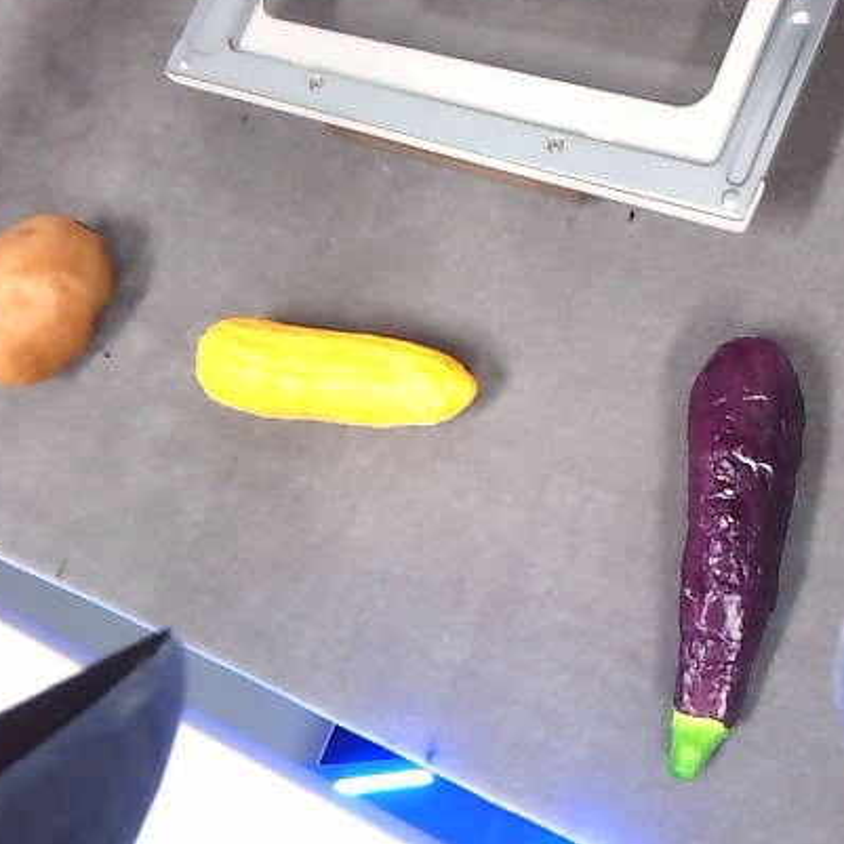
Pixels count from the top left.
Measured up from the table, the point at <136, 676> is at 12 inches.
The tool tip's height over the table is 10 inches.
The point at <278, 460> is 0 inches above the table.
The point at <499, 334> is 0 inches above the table.
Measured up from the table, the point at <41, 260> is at 2 inches.
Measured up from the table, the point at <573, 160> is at 2 inches.
